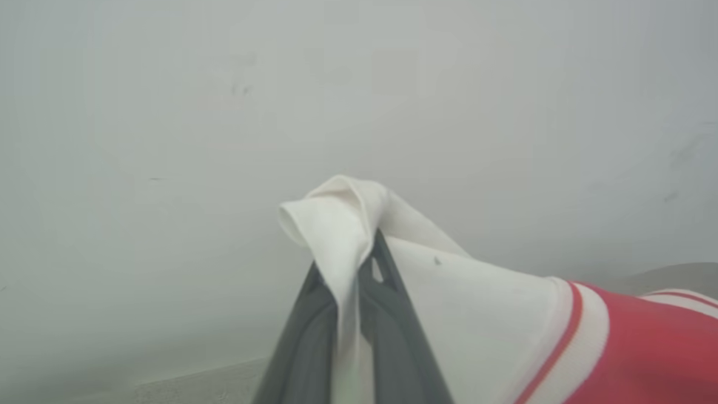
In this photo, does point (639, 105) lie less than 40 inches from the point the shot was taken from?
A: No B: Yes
B
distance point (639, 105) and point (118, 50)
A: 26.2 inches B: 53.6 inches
A
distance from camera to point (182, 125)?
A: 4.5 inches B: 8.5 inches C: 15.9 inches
C
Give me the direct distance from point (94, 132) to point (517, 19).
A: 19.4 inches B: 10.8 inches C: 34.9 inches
A
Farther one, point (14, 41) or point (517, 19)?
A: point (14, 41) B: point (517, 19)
B
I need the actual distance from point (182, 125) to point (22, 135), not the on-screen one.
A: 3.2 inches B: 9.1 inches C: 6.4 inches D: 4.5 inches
C
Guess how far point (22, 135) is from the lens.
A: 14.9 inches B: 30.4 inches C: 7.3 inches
A
